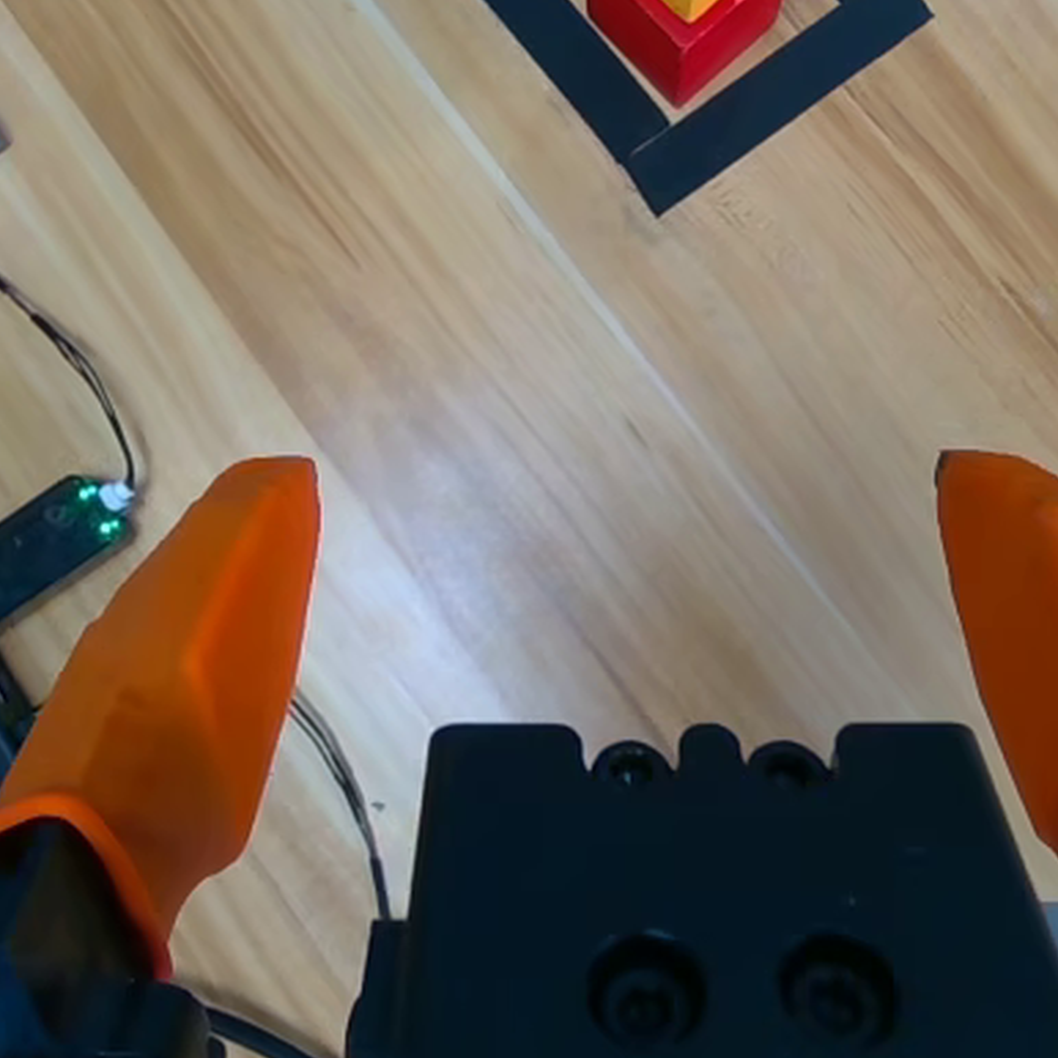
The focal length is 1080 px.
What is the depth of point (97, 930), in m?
0.086
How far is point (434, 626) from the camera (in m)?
0.307
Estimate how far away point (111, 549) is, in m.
0.312
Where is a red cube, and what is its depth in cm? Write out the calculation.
Position in the image: (681, 53)
Endpoints: (595, 22), (767, 25)
Apparent size = sqrt((767 - 595)^2 + (25 - 22)^2) = 172 px
True size ≈ 5.0 cm
Distance = focal length * true size / apparent size = 1080 * 5.0 / 172 = 31.4 cm
